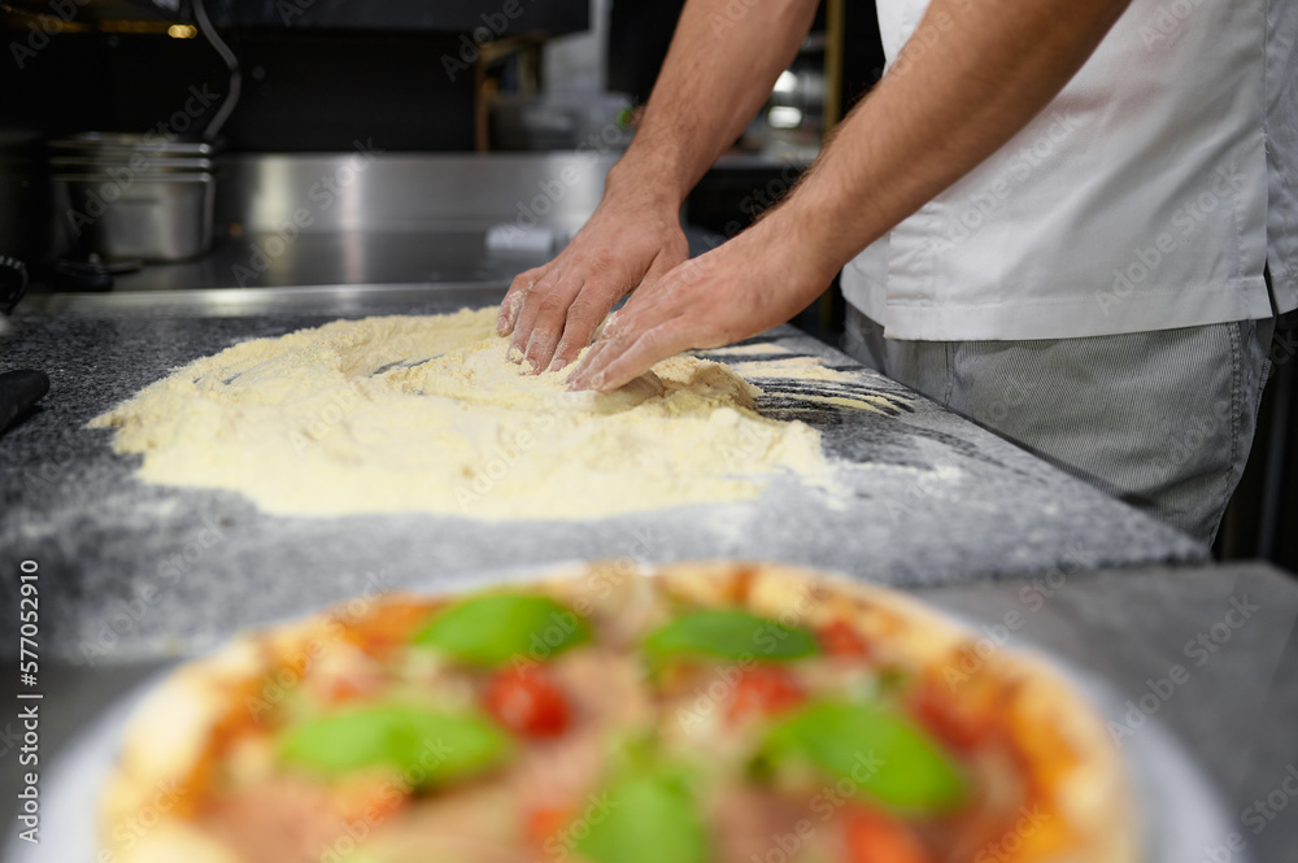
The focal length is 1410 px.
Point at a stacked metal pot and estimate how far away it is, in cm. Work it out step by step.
Pixel: (134, 195)
Edges: (53, 179), (212, 210)
Size in pixels = sqrt((212 - 53)**2 + (210 - 179)**2) = 162 px
Real size ~ 15.8 cm
Distance = focal length * real size / size in pixels = 1410 * 15.8 / 162 = 137.5 cm
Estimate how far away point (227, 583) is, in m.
0.600
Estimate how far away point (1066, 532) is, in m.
0.646
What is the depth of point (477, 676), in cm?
51.5
